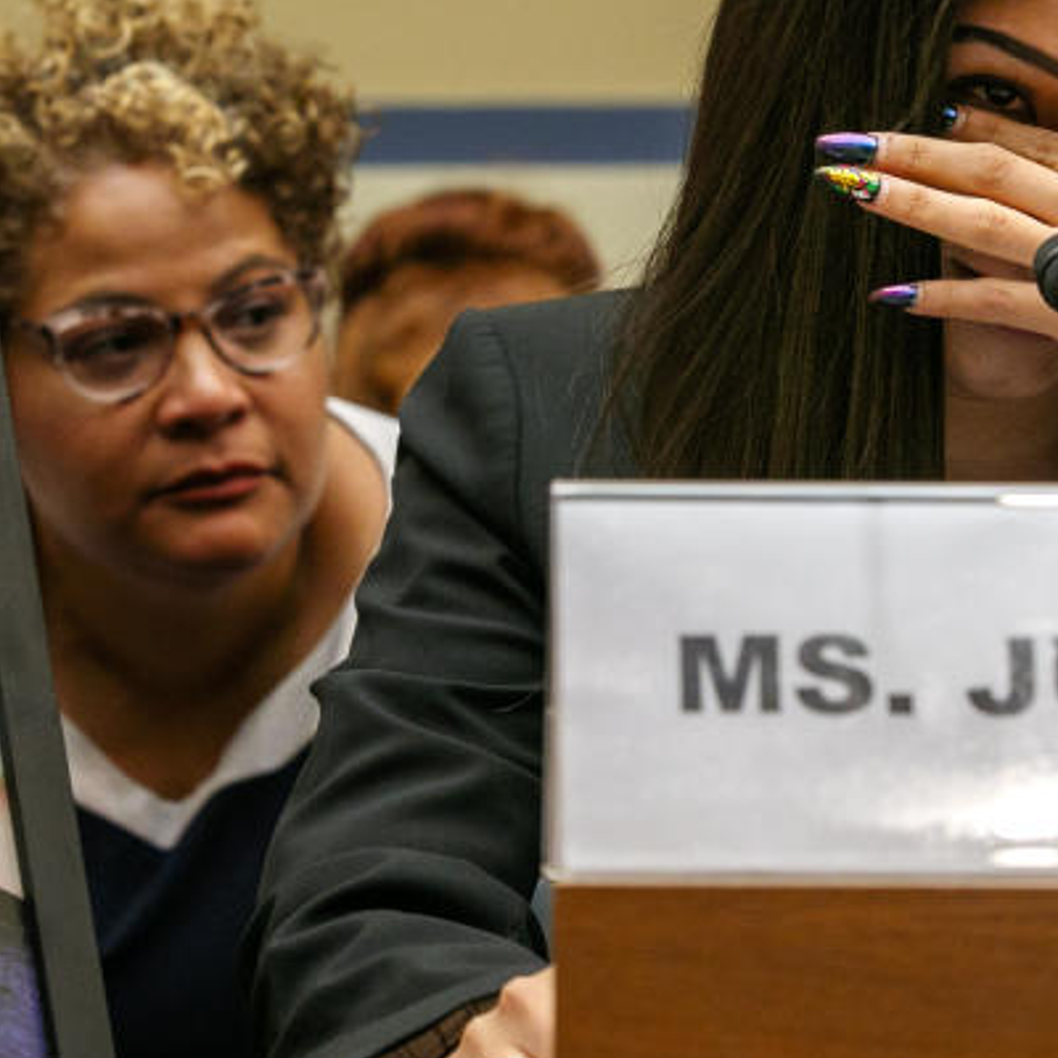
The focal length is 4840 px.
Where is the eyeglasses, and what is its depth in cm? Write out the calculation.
Location: (154, 329)
Opposite edges: (46, 358), (326, 305)
Span in pixels = sqrt((326 - 46)**2 + (358 - 305)**2) = 285 px
True span ~ 13.1 cm
Depth = focal length * true span / span in pixels = 4840 * 13.1 / 285 = 222.5 cm
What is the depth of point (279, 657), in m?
2.191
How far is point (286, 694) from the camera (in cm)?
215.5
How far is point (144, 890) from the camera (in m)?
2.064
